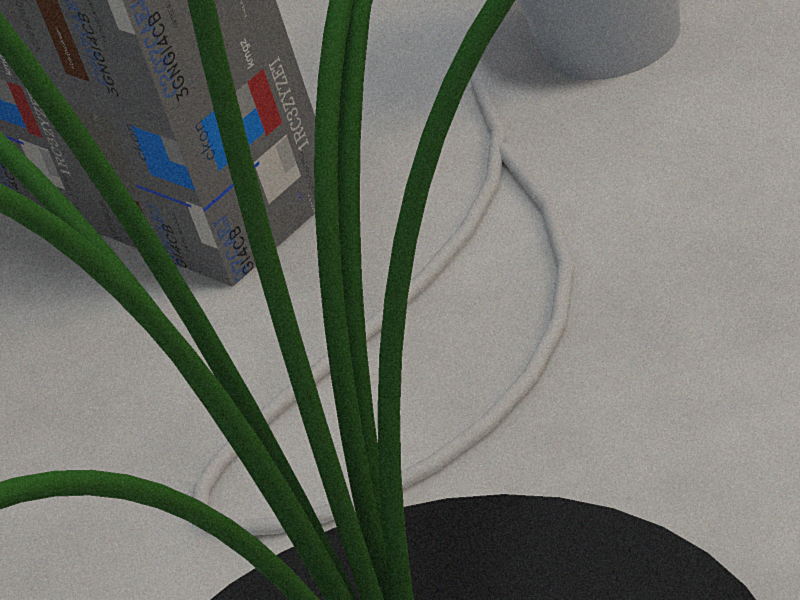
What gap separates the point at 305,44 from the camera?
0.947m

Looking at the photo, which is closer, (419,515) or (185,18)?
(419,515)

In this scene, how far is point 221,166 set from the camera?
2.697 feet

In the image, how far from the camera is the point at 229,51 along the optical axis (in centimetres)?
81.0

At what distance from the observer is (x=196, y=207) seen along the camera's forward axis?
0.823 meters

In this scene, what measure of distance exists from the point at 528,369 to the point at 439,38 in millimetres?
202

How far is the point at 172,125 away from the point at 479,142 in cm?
12.3

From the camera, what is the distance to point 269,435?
43.2 cm

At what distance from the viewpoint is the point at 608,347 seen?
0.771m

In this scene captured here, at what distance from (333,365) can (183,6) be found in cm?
37.1

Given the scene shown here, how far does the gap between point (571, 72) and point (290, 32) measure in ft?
0.419

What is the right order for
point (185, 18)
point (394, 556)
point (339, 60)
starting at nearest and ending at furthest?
1. point (339, 60)
2. point (394, 556)
3. point (185, 18)

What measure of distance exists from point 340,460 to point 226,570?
2.03 inches

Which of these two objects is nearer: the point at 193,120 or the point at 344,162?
the point at 344,162

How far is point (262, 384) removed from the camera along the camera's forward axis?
800 millimetres

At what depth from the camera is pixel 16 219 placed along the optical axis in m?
0.377

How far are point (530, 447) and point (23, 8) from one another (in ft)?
0.738

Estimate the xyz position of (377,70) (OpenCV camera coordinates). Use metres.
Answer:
(-0.008, -0.085, 0.921)

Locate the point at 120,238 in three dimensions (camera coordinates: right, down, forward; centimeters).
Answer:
(-9.8, -2.2, 87.6)

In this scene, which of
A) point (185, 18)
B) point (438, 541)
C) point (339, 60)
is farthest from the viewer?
point (185, 18)

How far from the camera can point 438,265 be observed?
818 millimetres

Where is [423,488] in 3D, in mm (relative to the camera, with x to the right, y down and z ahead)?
(7, 56, 744)

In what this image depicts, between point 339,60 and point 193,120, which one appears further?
point 193,120
